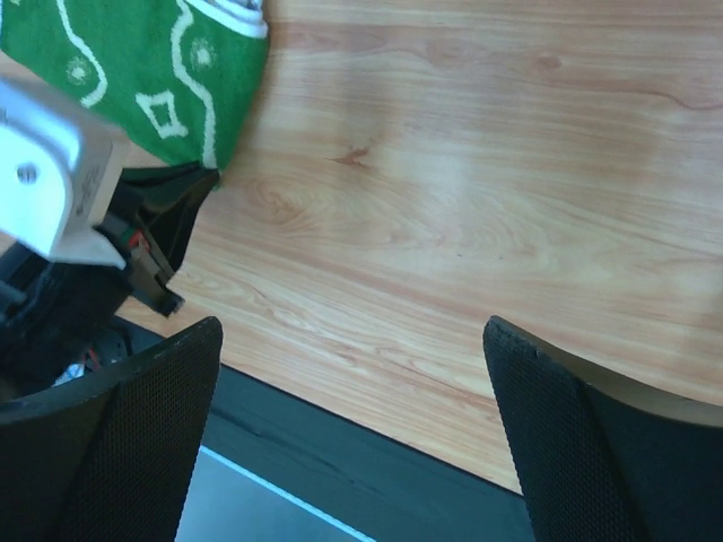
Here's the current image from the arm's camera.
Measured left/right from the fingertips, the towel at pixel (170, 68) sits 118mm left.
The forward distance from the fingertips along the tool axis to the towel is 196mm.
